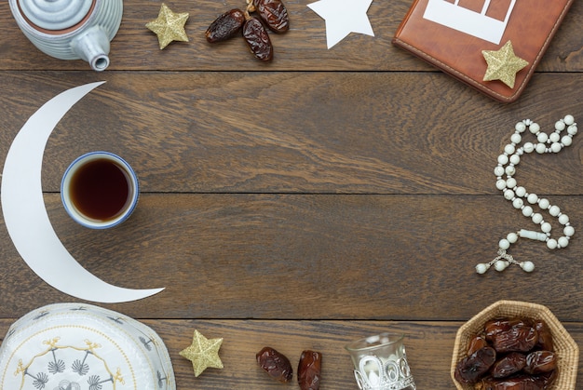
Estimate the camera's range to the teapot spout.
Answer: approx. 91 centimeters
Work out how far the dried date at <257, 39> is from the camera's viewpoint.
Answer: approx. 97 centimeters
please estimate depth for the gold glitter star at <503, 64>
Answer: approx. 96 centimeters
Range to the surface at <437, 121>?
Answer: approx. 99 centimeters
